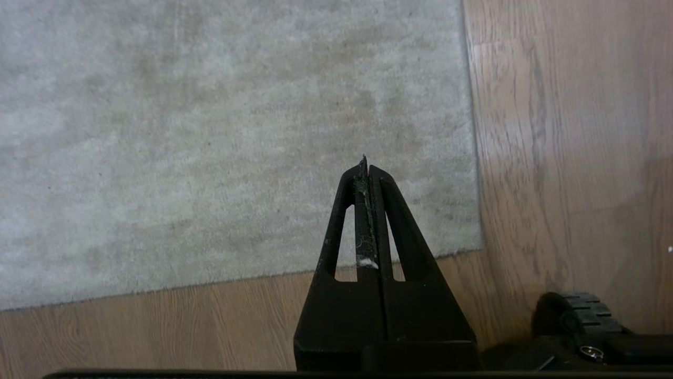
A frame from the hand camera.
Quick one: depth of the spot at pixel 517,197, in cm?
Approximately 56.9 centimetres

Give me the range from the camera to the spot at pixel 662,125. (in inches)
Approximately 21.5 inches

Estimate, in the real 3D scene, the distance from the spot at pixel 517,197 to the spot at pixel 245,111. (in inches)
Approximately 19.0 inches

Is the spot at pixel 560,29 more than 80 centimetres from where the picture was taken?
Nope

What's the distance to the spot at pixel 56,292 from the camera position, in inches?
Approximately 25.3 inches

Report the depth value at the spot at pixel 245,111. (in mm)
Approximately 568 millimetres

